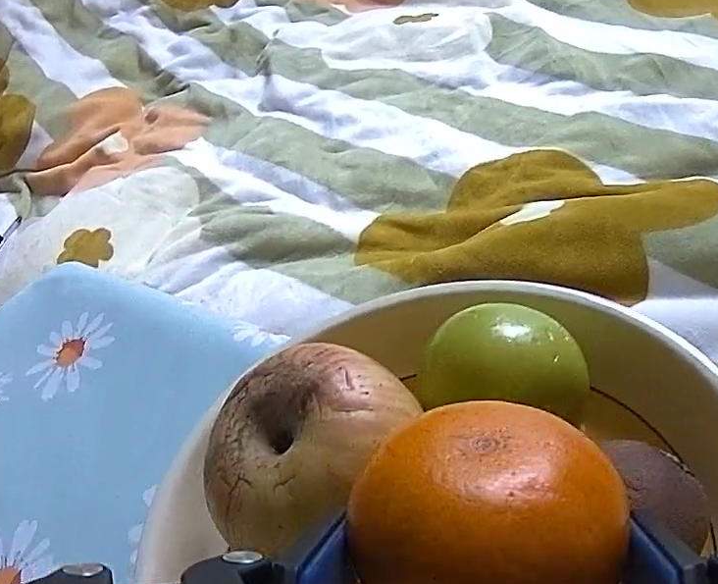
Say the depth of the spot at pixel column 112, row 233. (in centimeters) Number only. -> 76.9
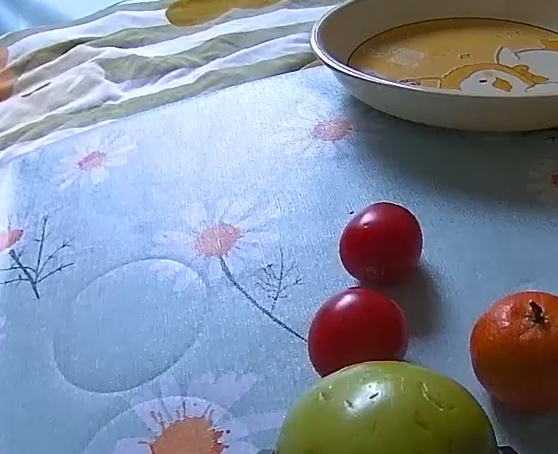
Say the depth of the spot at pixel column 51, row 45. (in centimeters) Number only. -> 108.5
